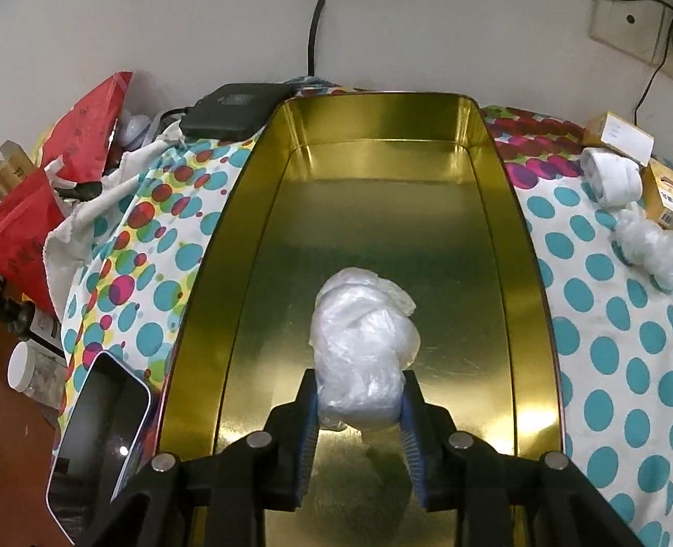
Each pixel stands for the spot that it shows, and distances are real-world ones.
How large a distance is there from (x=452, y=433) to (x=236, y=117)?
34.3cm

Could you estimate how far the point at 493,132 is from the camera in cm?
26.8

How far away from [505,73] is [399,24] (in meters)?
0.13

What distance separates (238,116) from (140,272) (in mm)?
192

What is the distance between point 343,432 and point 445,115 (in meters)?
0.24

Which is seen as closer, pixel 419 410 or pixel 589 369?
pixel 419 410

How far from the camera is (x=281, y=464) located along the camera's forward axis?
0.233 feet

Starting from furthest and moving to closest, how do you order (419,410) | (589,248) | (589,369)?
(589,248) → (589,369) → (419,410)

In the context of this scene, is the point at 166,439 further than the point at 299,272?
No

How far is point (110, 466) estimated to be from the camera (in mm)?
138

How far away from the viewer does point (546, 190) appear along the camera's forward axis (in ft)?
0.72

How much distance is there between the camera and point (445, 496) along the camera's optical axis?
0.06 metres

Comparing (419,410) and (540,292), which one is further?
(540,292)

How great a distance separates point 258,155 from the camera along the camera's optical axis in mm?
204

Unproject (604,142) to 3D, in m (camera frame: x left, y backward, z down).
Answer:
(-0.219, -0.181, -0.114)

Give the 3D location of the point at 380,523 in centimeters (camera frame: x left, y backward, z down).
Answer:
(-1.9, -11.7, 11.8)

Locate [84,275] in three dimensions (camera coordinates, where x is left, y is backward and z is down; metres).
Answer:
(0.275, -0.271, -0.003)

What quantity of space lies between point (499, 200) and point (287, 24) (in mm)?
312

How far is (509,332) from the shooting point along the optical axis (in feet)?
0.51

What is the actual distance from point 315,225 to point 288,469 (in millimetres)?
173

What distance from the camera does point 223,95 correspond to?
0.34 meters

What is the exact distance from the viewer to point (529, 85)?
268 mm

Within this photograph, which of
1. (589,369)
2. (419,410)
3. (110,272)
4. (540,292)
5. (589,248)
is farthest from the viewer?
(110,272)
